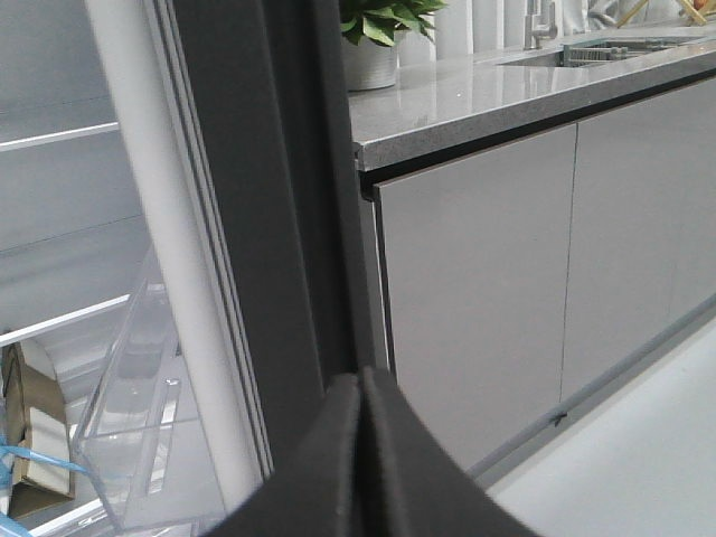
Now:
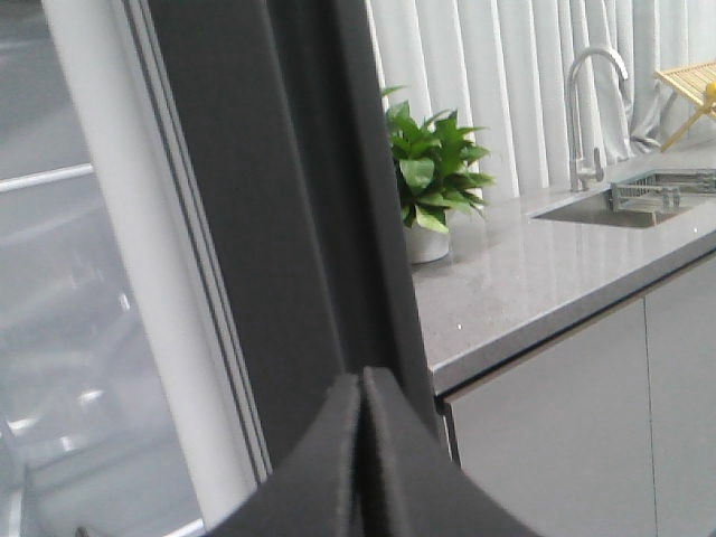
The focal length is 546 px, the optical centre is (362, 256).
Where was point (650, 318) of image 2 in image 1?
[583, 146]
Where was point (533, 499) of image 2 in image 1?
[450, 304]
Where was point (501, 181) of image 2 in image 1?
[456, 34]
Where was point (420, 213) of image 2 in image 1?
[367, 24]
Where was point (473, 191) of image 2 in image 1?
[426, 18]
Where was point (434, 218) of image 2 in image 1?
[382, 32]
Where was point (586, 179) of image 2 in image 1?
[540, 36]
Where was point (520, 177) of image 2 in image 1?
[476, 33]
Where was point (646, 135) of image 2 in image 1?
[603, 12]
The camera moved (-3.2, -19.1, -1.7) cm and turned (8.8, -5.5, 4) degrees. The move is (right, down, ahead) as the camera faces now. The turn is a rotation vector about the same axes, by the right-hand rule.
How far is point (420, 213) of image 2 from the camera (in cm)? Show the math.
In image 1: (367, 24)
Lens distortion: small
Without the rotation = (367, 24) rotated by (-8.8, 5.5, -4) degrees = (405, 115)
Disparity in y = 115 - 213 = -98 px
Pixels from centre = 115 - 256 = -141 px
Depth = (focal length × move down - pixels from centre × move ahead) / disparity = (546 × (-19.1) - (-141) × (-1.7)) / (-98) = (-10428.6 - 239.7) / (-98) = -10668.3 / (-98) = 108.9 cm
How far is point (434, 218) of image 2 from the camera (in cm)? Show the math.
In image 1: (382, 32)
Lens distortion: small
Without the rotation = (382, 32) rotated by (-8.8, 5.5, -4) degrees = (420, 121)
Disparity in y = 121 - 218 = -97 px
Pixels from centre = 121 - 256 = -135 px
Depth = (focal length × move down - pixels from centre × move ahead) / disparity = (546 × (-19.1) - (-135) × (-1.7)) / (-97) = (-10428.6 - 229.5) / (-97) = -10658.1 / (-97) = 109.9 cm
